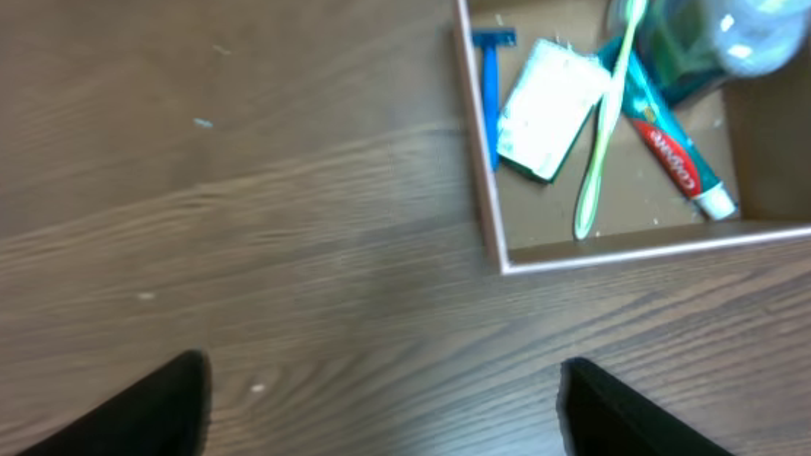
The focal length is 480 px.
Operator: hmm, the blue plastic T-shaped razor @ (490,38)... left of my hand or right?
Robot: right
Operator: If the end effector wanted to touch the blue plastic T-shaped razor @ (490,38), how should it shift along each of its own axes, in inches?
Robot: right 3.0, up 1.1, forward 12.1
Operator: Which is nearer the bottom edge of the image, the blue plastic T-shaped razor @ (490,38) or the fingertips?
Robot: the fingertips
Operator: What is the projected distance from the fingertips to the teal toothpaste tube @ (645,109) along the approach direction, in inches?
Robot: 10.1
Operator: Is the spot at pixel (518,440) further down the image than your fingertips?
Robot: yes
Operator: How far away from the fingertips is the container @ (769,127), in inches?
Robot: 12.6
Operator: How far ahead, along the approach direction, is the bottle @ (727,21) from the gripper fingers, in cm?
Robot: 19.0
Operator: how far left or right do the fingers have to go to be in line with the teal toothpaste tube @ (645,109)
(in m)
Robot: right 0.180
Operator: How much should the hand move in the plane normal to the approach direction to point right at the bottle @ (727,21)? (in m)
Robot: right 0.175, up 0.052
